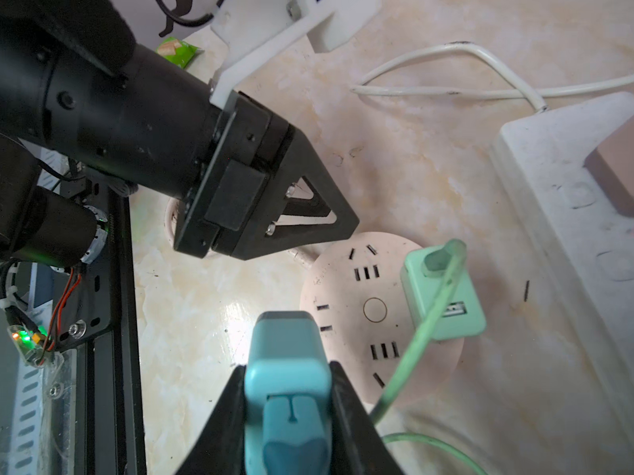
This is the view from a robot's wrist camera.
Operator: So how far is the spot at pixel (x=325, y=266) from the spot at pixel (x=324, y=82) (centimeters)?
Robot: 19.8
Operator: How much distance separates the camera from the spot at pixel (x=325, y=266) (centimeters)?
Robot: 19.2
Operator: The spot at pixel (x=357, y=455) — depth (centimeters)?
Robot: 6.5
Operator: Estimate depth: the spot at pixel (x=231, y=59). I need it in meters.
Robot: 0.107
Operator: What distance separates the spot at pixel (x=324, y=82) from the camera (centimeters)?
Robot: 28.5
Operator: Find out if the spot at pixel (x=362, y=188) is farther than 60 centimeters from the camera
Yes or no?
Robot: no
